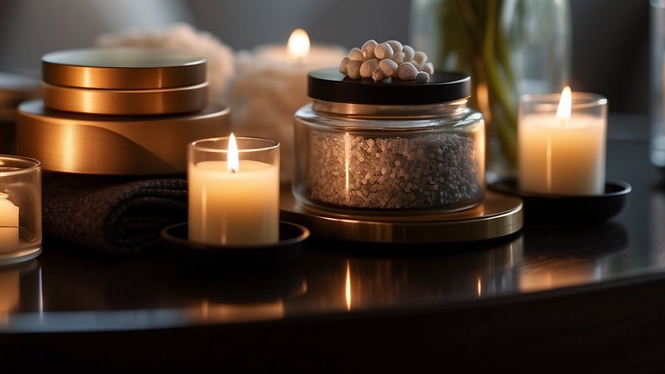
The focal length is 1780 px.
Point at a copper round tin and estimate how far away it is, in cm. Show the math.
Location: (114, 139)
Edges: (18, 141), (226, 135)
Span in the image = √((226 − 18)² + (141 − 135)²) = 208 px
True span ≈ 13.7 cm
Depth = focal length × true span / span in the image = 1780 × 13.7 / 208 = 117.2 cm
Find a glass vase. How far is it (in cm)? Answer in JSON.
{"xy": [495, 27], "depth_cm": 133.8}
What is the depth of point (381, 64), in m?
1.147
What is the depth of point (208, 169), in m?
1.076
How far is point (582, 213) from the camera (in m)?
1.211
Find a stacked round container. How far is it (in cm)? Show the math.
Location: (119, 111)
Edges: (17, 123), (226, 105)
Span in the image = √((226 − 17)² + (123 − 105)²) = 210 px
True span ≈ 13.8 cm
Depth = focal length × true span / span in the image = 1780 × 13.8 / 210 = 117.0 cm
